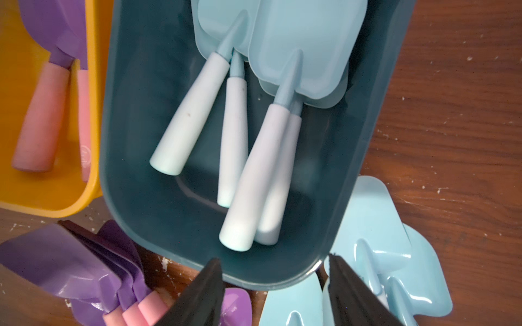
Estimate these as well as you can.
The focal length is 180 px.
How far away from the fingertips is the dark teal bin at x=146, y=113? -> Roughly 0.150 meters.
